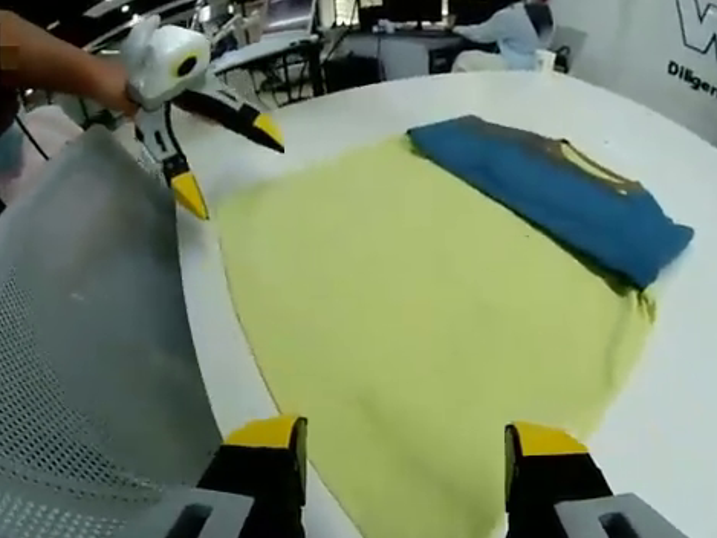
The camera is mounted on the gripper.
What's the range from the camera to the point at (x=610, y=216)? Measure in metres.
0.238m
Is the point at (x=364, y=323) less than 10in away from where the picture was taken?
Yes
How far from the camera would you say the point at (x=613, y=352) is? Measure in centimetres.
15.3cm
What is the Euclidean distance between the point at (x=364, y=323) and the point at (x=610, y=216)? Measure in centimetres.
25.3cm
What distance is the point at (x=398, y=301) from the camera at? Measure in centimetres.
21.0cm
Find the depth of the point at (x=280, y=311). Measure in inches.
8.6in
